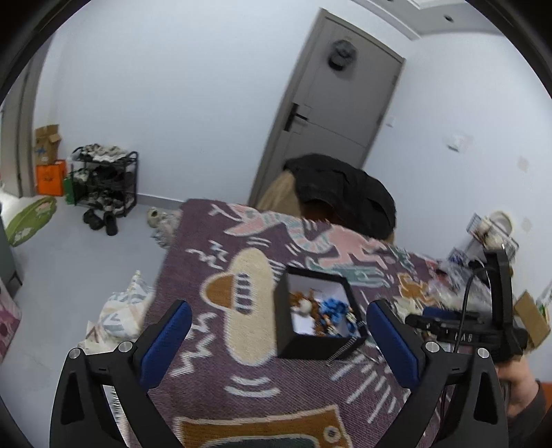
Operator: Point to a black box.
Robot: (286, 334)
Operator: Locate a grey door and estimate the distance from the camera (centimetres).
Robot: (338, 114), 145.0 cm
Operator: depth from camera for the spot at pixel (350, 172)
(Unit: centimetres) Tell me briefly.
Robot: Around 74.4 cm.
Operator: If I'm looking through this camera, how far away is the spot at pixel (205, 235), in centimetres? Answer in a sentence.
Robot: Its depth is about 37.9 cm.
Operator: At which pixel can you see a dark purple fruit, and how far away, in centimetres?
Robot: The camera can't see the dark purple fruit from here.
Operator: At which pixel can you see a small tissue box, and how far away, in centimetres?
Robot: I'd need a view that shows the small tissue box, and this one doesn't.
